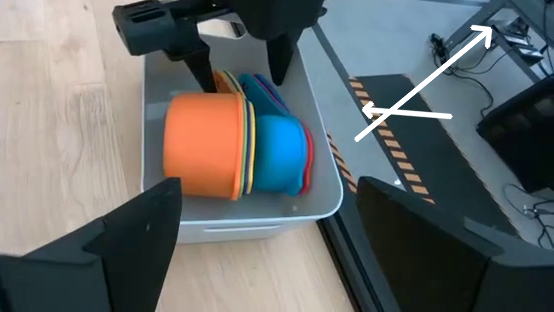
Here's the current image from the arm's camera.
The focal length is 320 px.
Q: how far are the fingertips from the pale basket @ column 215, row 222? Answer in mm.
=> About 100 mm straight-line.
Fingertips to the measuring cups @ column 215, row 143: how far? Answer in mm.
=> 121 mm in a straight line.
